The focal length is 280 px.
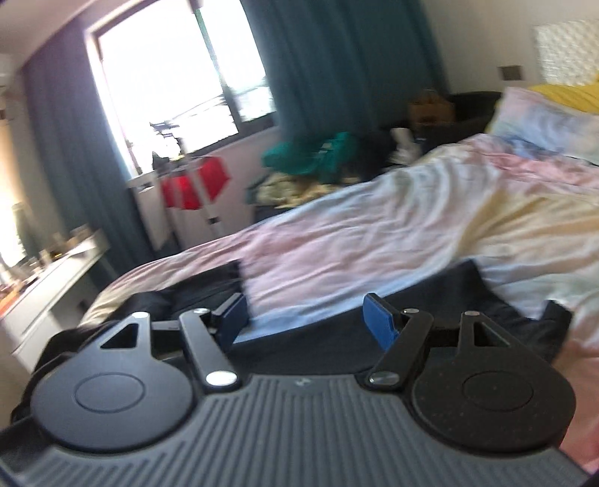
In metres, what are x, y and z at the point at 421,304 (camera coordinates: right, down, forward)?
(0.147, 0.087, 0.321)

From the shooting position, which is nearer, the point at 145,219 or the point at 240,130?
the point at 145,219

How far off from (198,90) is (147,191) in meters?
0.998

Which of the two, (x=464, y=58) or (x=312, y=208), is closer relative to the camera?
(x=312, y=208)

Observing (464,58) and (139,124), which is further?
(139,124)

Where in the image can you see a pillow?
[539,116]

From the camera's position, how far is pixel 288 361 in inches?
12.77

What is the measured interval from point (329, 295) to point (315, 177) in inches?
46.71

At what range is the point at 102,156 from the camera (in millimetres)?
1549

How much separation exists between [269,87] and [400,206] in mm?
1356

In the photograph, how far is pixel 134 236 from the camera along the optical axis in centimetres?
177.3

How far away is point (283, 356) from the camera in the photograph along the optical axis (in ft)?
1.090

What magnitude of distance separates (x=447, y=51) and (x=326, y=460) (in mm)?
2220

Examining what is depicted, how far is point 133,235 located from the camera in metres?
1.770

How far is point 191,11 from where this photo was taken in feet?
4.798

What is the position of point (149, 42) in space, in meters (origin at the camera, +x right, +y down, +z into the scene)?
(-1.193, -1.471, 1.510)

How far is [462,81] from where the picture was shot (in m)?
1.521

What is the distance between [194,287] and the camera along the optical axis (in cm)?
58.8
